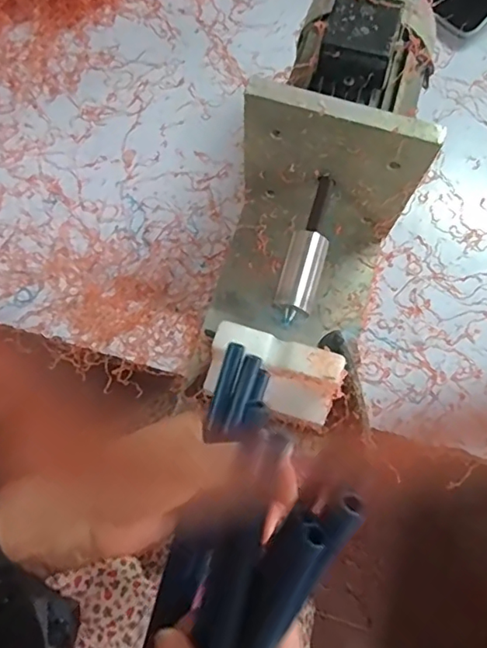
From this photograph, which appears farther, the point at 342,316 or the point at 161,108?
the point at 161,108

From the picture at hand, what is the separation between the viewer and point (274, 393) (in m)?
0.333

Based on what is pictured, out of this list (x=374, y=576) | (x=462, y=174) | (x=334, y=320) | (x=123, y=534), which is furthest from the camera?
(x=374, y=576)

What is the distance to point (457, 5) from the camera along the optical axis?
0.446 m

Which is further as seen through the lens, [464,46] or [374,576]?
[374,576]

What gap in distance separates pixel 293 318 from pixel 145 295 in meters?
0.130

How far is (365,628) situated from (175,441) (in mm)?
947

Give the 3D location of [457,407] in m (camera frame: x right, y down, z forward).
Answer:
(0.153, 0.058, 0.375)

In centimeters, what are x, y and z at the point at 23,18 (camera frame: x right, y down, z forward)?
(-19.7, -27.6, 45.7)

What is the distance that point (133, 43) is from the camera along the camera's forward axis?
456mm

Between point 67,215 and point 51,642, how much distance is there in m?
0.281

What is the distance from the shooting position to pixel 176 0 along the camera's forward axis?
0.470m

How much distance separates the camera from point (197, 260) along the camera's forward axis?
40.4 cm

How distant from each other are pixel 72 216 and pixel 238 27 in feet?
0.774

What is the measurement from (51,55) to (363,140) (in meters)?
0.316

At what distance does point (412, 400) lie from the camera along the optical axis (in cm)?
37.7

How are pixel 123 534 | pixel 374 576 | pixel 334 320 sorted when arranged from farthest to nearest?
pixel 374 576 > pixel 334 320 > pixel 123 534

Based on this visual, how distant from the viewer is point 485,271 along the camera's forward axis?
0.400 m

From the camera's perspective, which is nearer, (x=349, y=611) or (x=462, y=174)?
(x=462, y=174)

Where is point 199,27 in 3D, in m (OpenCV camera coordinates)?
(-0.041, -0.273, 0.460)

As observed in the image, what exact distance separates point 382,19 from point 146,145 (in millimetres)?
215

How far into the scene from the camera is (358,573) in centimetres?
104.5

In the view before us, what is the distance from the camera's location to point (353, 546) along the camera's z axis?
1044 mm
